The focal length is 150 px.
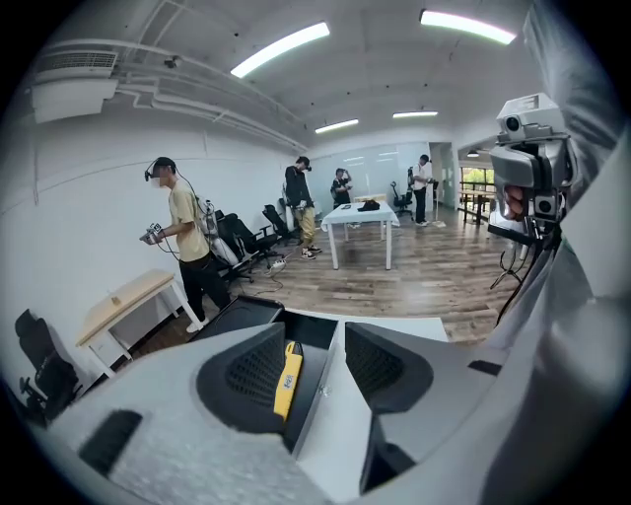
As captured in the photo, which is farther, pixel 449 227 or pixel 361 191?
pixel 361 191

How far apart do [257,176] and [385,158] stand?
159.89 inches

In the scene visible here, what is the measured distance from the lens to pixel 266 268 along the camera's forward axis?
2.525 meters

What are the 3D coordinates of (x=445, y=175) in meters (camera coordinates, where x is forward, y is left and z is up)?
(4.343, -5.068, 2.981)

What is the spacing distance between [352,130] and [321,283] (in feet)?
16.906

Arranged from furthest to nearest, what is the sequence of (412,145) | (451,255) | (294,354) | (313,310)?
(412,145) > (451,255) > (313,310) > (294,354)

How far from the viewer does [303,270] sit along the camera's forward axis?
223.6cm

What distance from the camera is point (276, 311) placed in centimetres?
28.5

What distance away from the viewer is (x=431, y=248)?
2.038 metres

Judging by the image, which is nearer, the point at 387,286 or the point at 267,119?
the point at 387,286

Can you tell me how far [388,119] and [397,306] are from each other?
219.50 inches

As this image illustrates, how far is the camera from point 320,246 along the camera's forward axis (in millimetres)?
3043

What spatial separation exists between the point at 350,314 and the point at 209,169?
9.935 feet

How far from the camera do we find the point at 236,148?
2561 millimetres

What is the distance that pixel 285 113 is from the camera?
125.09 inches

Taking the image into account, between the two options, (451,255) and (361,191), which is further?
(361,191)

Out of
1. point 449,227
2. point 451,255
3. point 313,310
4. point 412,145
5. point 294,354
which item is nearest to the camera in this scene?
point 294,354

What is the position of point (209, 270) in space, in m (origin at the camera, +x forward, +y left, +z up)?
(1.140, 0.922, -0.170)

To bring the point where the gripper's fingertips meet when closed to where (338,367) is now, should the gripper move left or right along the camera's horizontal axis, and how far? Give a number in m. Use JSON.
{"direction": "right", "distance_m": 0.035}

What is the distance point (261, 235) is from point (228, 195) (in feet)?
3.731

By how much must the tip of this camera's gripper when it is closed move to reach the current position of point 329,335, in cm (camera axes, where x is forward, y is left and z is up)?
(15.5, -2.0, -11.0)

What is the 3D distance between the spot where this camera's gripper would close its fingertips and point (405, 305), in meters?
1.457

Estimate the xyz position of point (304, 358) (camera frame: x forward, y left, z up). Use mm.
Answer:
(246, 21, -203)

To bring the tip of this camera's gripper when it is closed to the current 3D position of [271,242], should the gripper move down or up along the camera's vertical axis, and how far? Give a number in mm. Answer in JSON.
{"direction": "up", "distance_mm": 216}

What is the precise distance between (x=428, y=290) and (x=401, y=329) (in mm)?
1418

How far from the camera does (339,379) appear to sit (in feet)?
0.695

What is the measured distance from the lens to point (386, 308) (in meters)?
1.253
